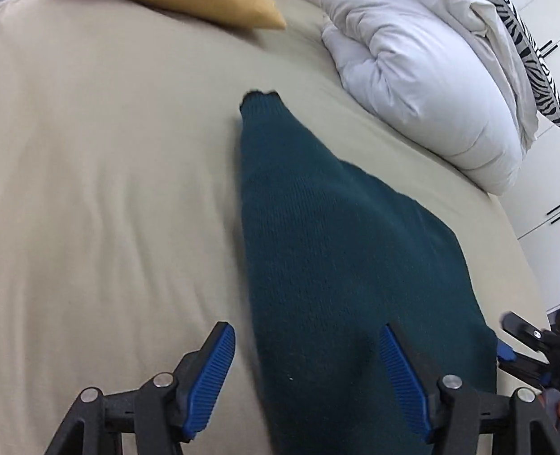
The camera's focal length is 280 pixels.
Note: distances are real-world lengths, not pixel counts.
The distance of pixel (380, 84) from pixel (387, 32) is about 99 millimeters.
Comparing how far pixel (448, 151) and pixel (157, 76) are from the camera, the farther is pixel (448, 151).
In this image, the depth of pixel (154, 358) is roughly 103 millimeters.
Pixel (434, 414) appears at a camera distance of 53 millimeters.
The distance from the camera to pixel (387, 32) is 340 millimeters.
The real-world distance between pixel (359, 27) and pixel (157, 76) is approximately 411 millimeters.
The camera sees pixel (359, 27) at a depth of 406 millimeters.
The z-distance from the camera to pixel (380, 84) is 376 millimeters.
